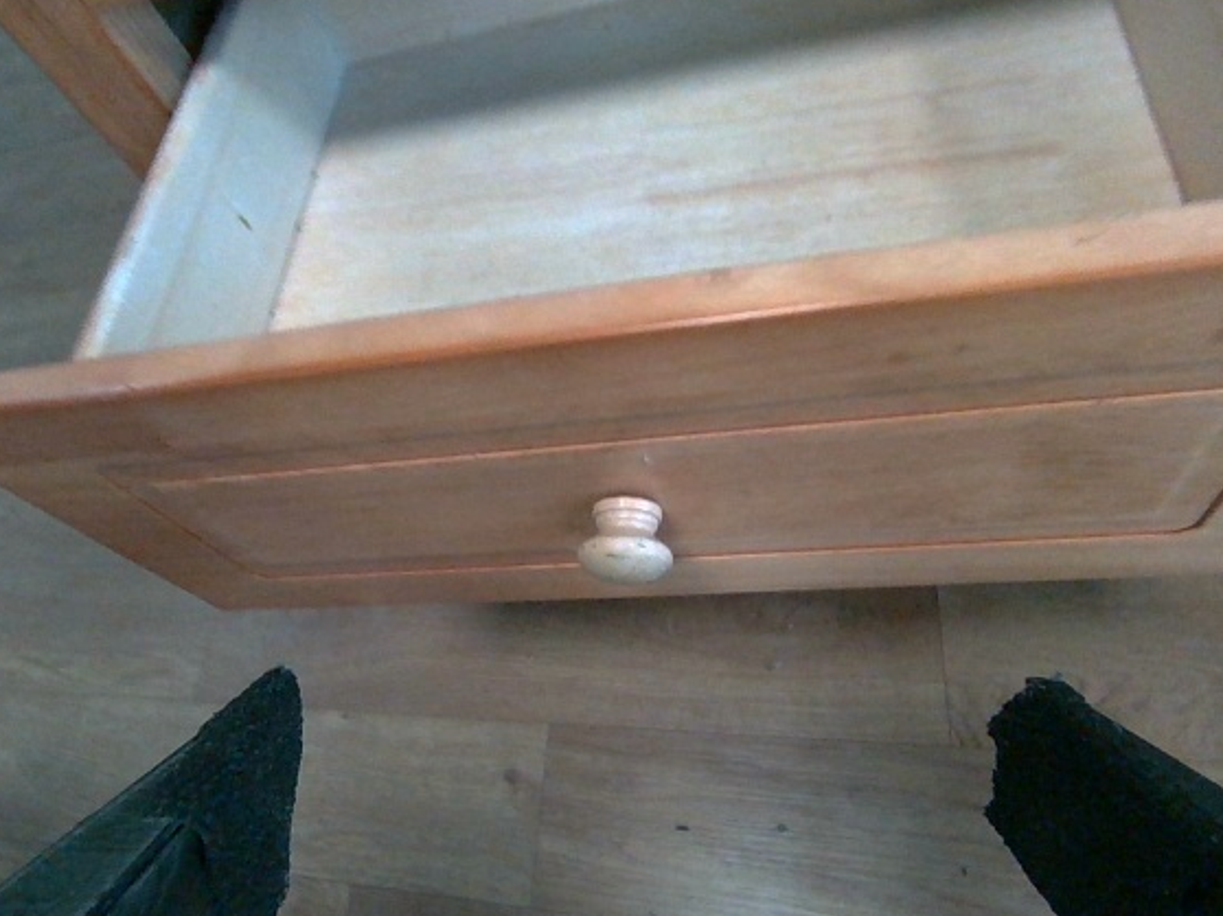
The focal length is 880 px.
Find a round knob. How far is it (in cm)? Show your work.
Pixel: (621, 553)
Edge pixels: (625, 498), (625, 584)
Span in the image = 584 − 498 = 86 px
Physical span ≈ 2.2 cm
Depth = focal length × physical span / span in the image = 880 × 2.2 / 86 = 22.5 cm
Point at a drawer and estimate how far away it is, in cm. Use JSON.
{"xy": [864, 268], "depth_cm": 15.9}
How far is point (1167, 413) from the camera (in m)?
0.178
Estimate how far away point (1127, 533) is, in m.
0.227
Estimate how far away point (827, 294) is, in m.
0.159
